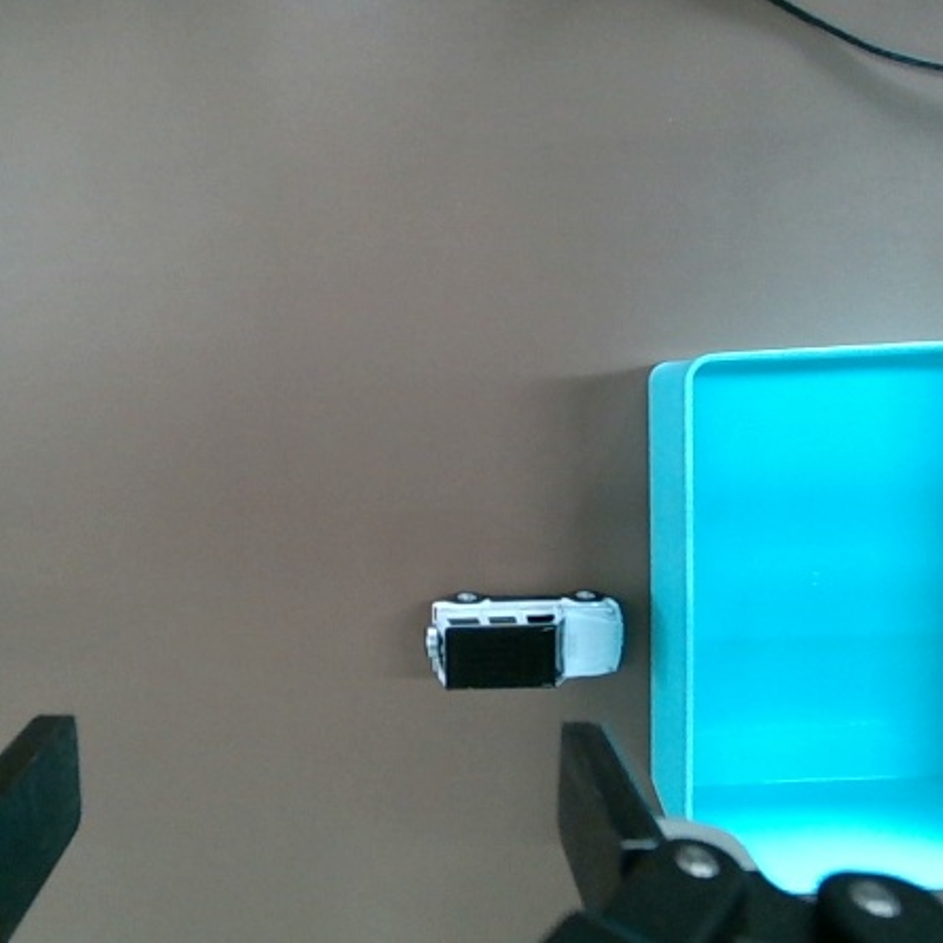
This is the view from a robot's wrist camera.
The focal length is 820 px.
Should the hand be moved left or right to match up with the white jeep toy seen at <524, 641>?
Answer: right
Horizontally speaking, is the cyan bin seen at <670, 560> right of the tool tip? (yes/no)
Answer: yes
